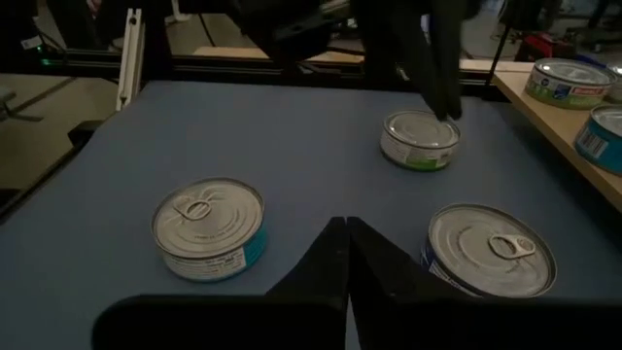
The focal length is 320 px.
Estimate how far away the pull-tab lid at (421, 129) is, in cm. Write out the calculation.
True span ≈ 8.2 cm
Edge pixels: (384, 122), (459, 136)
Span in the image = √((459 - 384)² + (136 - 122)²) = 76 px
Distance from the camera = focal length × true span / span in the image = 320 × 8.2 / 76 = 34.5 cm
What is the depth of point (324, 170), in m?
0.340
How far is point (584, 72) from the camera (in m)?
0.381
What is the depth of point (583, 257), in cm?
25.9
